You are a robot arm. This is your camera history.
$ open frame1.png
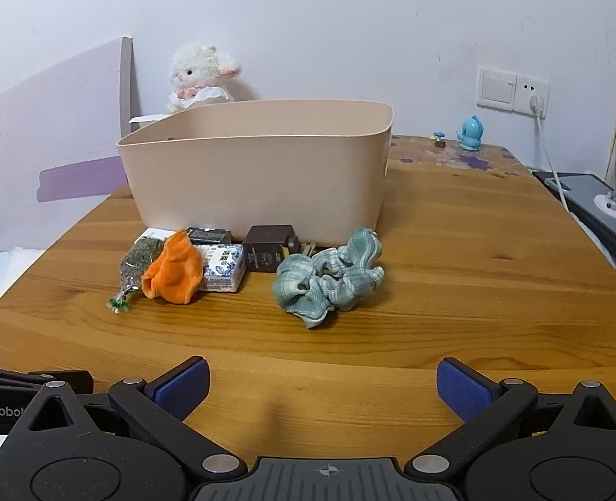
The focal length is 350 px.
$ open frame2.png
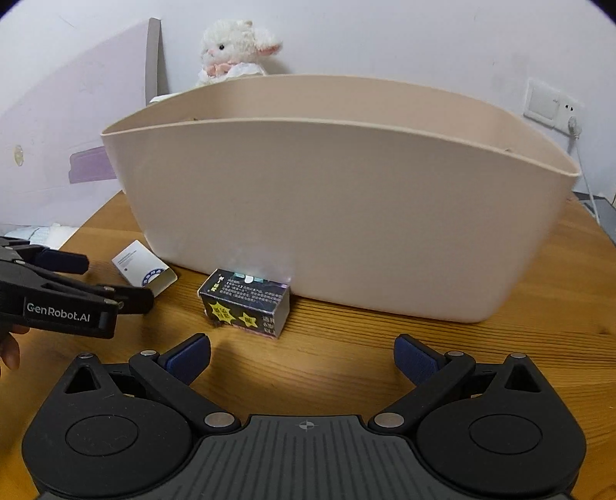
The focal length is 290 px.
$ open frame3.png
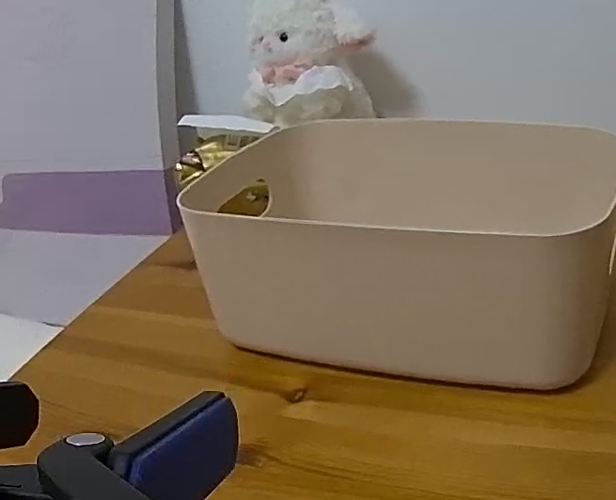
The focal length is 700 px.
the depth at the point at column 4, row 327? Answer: about 1.140 m
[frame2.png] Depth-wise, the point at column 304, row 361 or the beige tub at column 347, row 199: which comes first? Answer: the beige tub at column 347, row 199
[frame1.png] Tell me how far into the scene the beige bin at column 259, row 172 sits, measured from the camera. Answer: about 0.310 m
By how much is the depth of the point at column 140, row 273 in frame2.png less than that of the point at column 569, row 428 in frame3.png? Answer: 0.196 m
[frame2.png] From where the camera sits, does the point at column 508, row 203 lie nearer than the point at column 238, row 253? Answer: yes
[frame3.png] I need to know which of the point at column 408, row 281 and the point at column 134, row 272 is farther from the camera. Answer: the point at column 134, row 272
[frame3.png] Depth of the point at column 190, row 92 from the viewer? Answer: about 0.985 m
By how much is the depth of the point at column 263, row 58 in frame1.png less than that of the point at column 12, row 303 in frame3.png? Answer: 0.477 m
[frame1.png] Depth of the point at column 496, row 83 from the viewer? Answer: about 0.625 m
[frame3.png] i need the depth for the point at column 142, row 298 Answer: about 0.629 m
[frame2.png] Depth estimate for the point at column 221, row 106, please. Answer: about 0.269 m
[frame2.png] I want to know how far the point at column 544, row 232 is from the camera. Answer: about 0.103 m
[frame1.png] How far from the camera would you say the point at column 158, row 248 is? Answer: about 0.322 m
